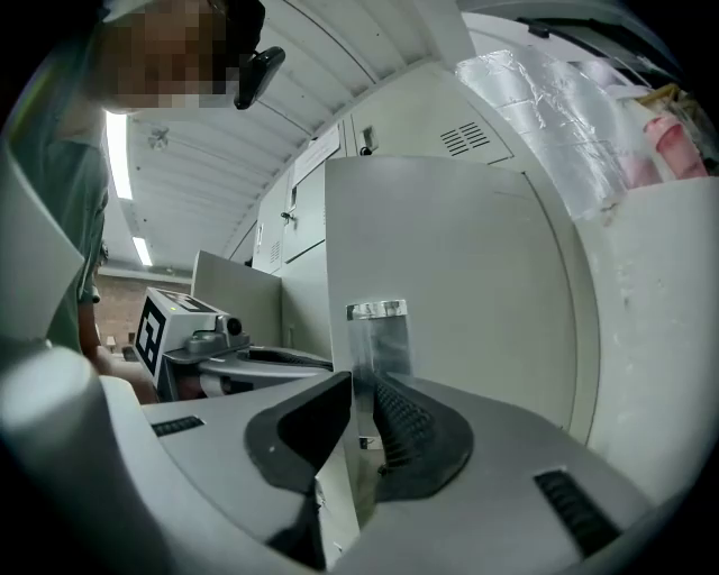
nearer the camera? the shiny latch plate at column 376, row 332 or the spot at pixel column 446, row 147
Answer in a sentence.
The shiny latch plate at column 376, row 332 and the spot at pixel column 446, row 147 differ in depth, and the closer of them is the shiny latch plate at column 376, row 332.
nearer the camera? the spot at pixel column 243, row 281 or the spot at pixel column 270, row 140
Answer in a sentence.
The spot at pixel column 243, row 281 and the spot at pixel column 270, row 140 differ in depth, and the closer of them is the spot at pixel column 243, row 281.
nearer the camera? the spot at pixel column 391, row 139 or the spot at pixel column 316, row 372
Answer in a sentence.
The spot at pixel column 391, row 139 and the spot at pixel column 316, row 372 differ in depth, and the closer of them is the spot at pixel column 316, row 372.
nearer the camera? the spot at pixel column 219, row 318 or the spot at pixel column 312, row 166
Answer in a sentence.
The spot at pixel column 219, row 318 and the spot at pixel column 312, row 166 differ in depth, and the closer of them is the spot at pixel column 219, row 318.
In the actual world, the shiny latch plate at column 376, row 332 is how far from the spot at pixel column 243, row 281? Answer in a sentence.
In the real scene, the shiny latch plate at column 376, row 332 and the spot at pixel column 243, row 281 are separated by 36.4cm, point to point.
